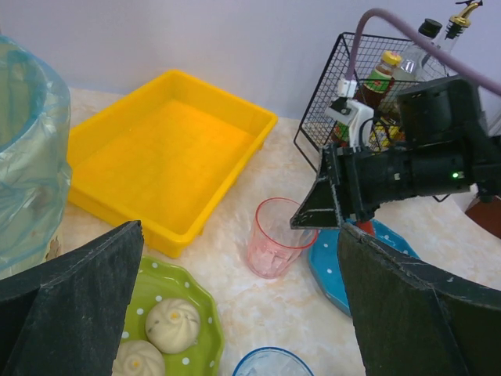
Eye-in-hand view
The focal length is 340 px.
Which edge of the photo, right or left, is the green plate seen at [165, 281] nearer to? left
If only the right half of the picture were kept, would the part of the green plate seen at [165, 281] be cropped out? yes
